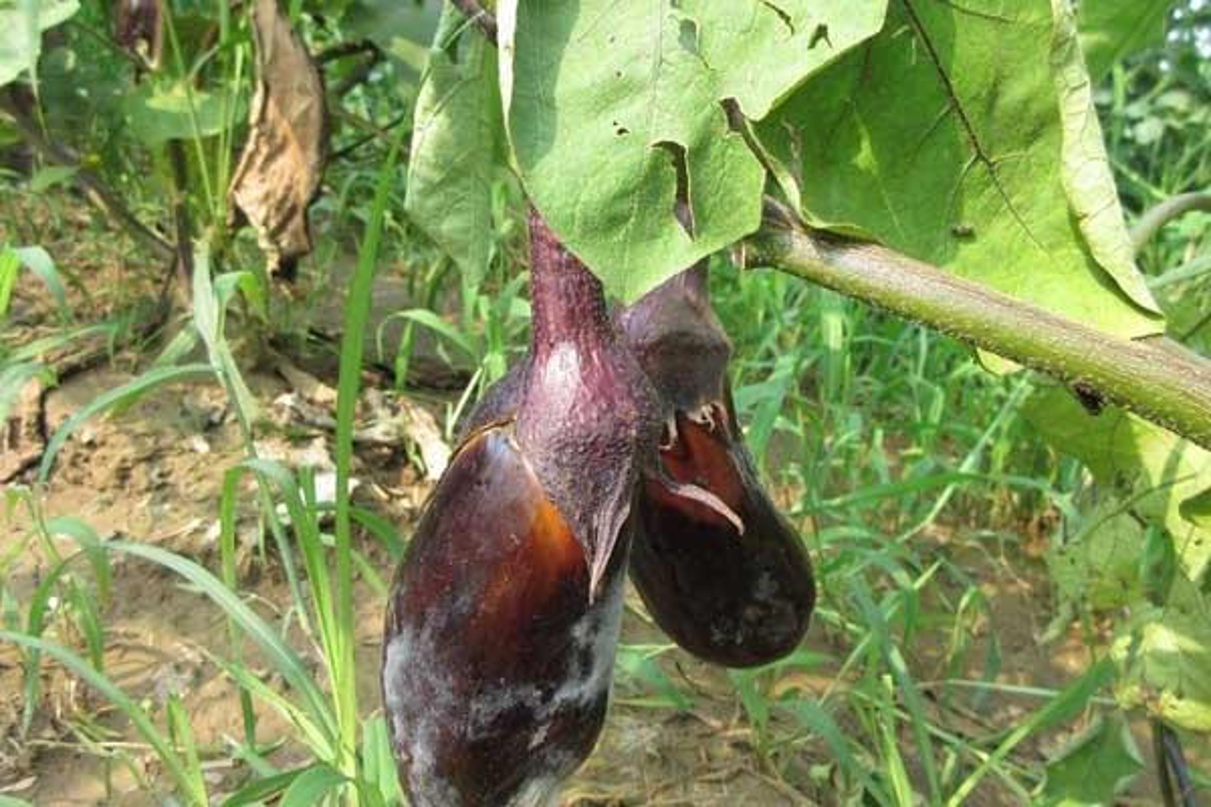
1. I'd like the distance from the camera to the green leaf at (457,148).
Roughly 668 mm
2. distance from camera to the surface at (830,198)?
Roughly 617 mm
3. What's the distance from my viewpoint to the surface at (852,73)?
Roughly 614 mm
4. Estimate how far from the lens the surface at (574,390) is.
Roughly 600 mm
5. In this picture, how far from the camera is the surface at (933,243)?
Roughly 620 mm
